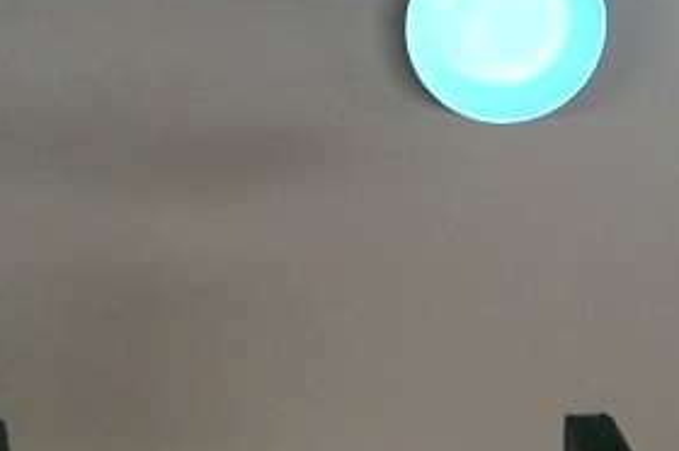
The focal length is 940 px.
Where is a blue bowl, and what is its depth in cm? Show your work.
Location: (508, 15)
Endpoints: (406, 25), (605, 25)
Size in the image = 605 - 406 = 199 px
Physical size ≈ 12.2 cm
Depth = focal length * physical size / size in the image = 940 * 12.2 / 199 = 57.6 cm
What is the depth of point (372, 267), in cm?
66.4
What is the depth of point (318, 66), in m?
0.629
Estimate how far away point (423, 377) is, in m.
0.684
